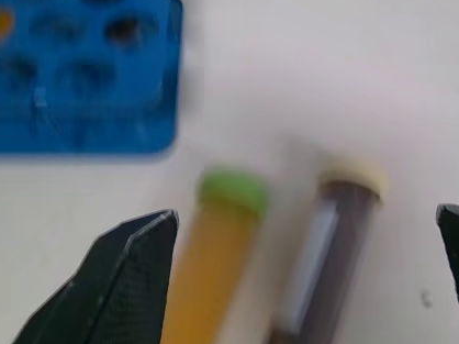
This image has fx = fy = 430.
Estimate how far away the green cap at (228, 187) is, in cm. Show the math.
Actual size ≈ 3.2 cm
Edge pixels: (202, 180), (267, 199)
Size in the image = √((267 − 202)² + (199 − 180)²) = 68 px
Distance from the camera = focal length × actual size / size in the image = 430 × 3.2 / 68 = 20.2 cm
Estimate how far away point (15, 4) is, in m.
0.212
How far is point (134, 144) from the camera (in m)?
0.222
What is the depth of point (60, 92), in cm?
19.5
